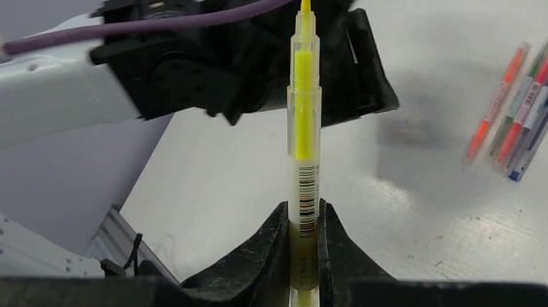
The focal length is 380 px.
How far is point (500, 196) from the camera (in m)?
0.382
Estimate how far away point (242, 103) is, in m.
0.276
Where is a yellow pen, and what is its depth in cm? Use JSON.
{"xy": [304, 90], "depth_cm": 11.5}
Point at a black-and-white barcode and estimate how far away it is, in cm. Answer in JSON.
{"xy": [308, 173], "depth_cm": 11.7}
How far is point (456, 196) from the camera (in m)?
0.407
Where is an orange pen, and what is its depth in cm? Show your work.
Position in the image: (518, 59)
Endpoints: (467, 161), (526, 43)
Size in the image = √((526 - 467)² + (161 - 43)²) = 132 px
Actual size ≈ 14.9 cm
Depth = focal length · actual size / size in the image = 380 · 14.9 / 132 = 42.9 cm
